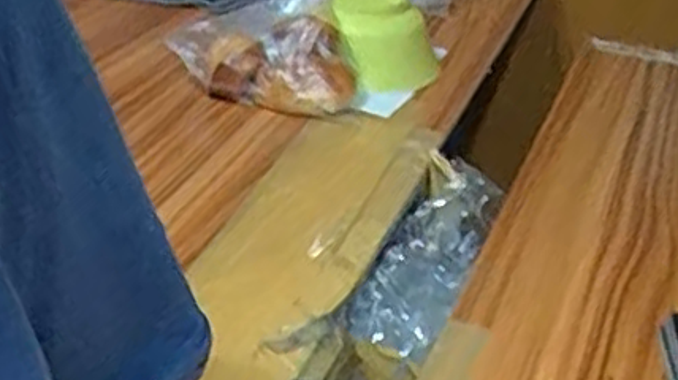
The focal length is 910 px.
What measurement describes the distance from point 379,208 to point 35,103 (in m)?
0.39

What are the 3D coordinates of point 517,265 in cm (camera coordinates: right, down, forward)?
(11.2, 4.7, 57.3)

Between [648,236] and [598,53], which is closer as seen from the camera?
[648,236]

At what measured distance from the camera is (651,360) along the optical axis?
19.56 inches

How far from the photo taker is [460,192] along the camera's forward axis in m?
0.67

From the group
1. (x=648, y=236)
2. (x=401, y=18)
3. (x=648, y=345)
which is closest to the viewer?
(x=648, y=345)

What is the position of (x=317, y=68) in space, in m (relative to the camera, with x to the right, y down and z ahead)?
(-0.018, -0.100, 0.744)

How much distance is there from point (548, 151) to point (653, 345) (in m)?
0.29

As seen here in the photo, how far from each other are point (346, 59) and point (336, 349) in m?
0.33

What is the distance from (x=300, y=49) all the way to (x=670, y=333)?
38.2 centimetres

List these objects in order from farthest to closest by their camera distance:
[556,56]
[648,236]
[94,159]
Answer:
[556,56], [648,236], [94,159]

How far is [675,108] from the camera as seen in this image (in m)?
0.84

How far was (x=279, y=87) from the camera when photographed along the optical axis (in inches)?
29.28

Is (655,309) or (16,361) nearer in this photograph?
(16,361)

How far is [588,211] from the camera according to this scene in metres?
0.66

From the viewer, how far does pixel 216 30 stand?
75.7cm

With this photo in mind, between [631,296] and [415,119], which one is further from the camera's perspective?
[415,119]

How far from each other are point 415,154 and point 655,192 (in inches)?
7.15

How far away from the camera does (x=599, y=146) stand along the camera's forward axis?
0.75 m

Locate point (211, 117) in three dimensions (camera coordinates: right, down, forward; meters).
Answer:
(-0.104, -0.059, 0.741)

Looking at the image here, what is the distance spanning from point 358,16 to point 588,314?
38.7 centimetres

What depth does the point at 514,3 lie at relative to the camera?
1005mm

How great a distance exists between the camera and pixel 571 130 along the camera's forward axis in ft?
2.51
